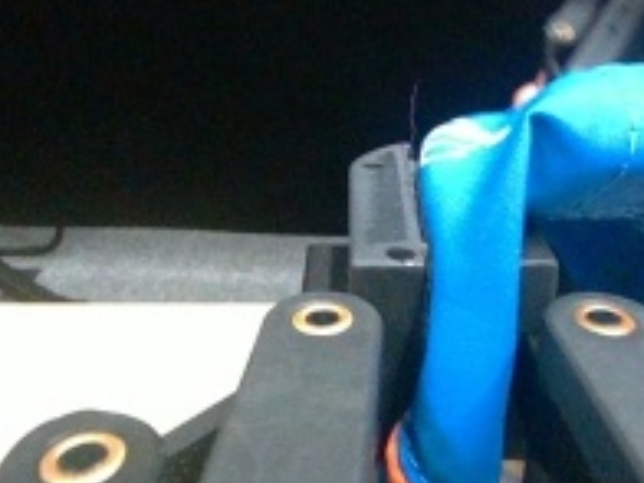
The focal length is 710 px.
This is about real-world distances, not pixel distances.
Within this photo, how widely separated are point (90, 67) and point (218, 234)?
1.634 ft

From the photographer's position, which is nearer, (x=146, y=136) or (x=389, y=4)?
(x=389, y=4)

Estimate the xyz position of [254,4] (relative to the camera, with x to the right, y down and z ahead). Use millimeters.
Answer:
(-121, -429, 1265)

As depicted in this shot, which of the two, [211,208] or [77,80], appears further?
[211,208]

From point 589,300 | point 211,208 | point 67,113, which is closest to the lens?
point 589,300

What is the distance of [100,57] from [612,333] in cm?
143.2

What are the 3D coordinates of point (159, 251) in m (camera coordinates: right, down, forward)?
(-0.375, 0.020, 1.676)

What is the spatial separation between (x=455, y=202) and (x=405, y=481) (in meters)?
0.032

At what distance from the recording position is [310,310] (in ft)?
0.253

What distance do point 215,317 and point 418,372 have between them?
18.51 inches

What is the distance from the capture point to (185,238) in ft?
5.629

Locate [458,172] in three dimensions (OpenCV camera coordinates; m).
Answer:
(0.016, -0.008, 0.084)

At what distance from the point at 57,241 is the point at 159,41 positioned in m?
0.647

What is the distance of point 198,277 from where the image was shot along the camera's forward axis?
62.32 inches

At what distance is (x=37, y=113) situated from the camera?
4.840 feet

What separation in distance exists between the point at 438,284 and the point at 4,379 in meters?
0.496

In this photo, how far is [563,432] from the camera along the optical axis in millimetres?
76

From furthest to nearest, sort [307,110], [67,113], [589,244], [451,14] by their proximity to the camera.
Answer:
1. [67,113]
2. [307,110]
3. [451,14]
4. [589,244]

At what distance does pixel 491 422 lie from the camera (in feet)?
0.260

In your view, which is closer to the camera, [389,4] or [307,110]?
[389,4]

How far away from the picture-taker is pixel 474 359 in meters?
0.079

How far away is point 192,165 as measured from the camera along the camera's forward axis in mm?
1506

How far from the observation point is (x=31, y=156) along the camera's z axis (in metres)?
1.544
